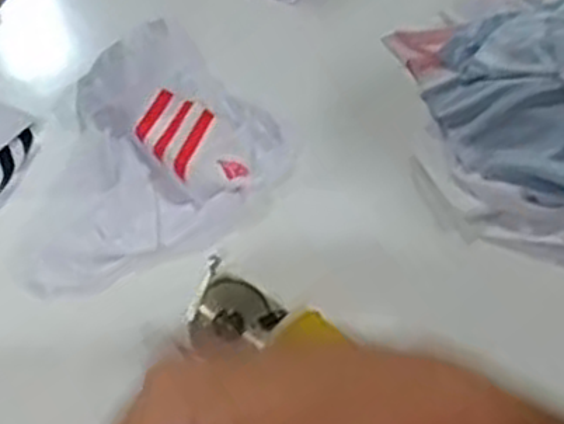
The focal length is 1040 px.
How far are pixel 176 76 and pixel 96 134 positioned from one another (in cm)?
9.7

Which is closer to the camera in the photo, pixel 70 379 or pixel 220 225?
pixel 70 379

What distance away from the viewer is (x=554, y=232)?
0.936 metres

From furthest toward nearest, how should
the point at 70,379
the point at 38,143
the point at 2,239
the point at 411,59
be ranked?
the point at 411,59, the point at 38,143, the point at 2,239, the point at 70,379

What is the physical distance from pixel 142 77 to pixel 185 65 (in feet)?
0.153

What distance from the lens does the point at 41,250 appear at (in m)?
0.854

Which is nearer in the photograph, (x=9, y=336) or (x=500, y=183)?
(x=9, y=336)

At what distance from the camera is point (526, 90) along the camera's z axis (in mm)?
992

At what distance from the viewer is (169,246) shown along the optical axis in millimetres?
867

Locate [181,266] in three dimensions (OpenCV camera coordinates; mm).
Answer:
(-83, 45, 851)

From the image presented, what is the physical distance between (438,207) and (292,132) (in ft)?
0.510

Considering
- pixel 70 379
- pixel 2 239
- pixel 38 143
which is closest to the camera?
pixel 70 379

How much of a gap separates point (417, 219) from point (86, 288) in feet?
1.005

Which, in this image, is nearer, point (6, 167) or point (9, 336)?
point (9, 336)

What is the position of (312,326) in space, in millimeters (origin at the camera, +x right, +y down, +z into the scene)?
(21, 84, 771)

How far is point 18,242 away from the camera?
85.8 cm

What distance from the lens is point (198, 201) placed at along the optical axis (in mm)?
908

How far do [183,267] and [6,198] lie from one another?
0.175 m

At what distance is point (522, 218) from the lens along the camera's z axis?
0.939 m

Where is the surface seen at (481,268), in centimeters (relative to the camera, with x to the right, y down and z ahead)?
(17.4, 5.0, 94.2)

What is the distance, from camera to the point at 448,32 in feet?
3.547

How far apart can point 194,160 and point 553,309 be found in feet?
1.107

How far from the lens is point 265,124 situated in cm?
98.5
